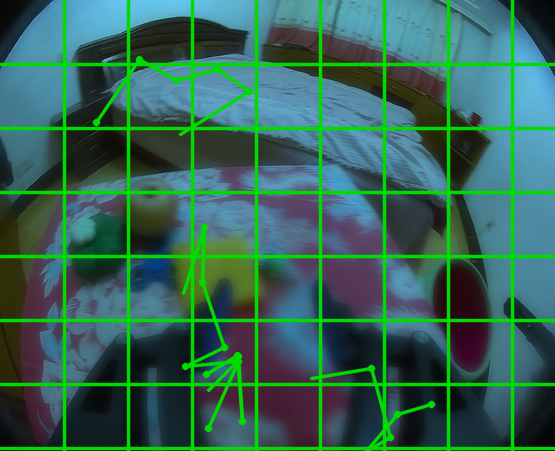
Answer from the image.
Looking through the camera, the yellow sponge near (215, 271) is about 8.0 inches away.
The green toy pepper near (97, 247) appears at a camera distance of 7.1 inches.
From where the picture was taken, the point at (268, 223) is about 11.1 inches away.
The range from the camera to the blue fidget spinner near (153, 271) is 7.8 inches.
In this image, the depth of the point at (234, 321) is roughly 7.5 inches.
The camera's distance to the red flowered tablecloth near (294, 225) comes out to 11.2 inches.
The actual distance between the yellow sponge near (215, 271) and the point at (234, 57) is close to 95.6 inches.
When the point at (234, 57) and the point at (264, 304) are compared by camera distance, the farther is the point at (234, 57).
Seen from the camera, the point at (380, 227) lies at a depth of 12.3 inches.
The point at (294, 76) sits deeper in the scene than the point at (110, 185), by 47.4 inches.
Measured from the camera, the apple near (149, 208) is 7.8 inches away.
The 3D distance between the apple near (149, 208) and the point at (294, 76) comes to 72.8 inches.
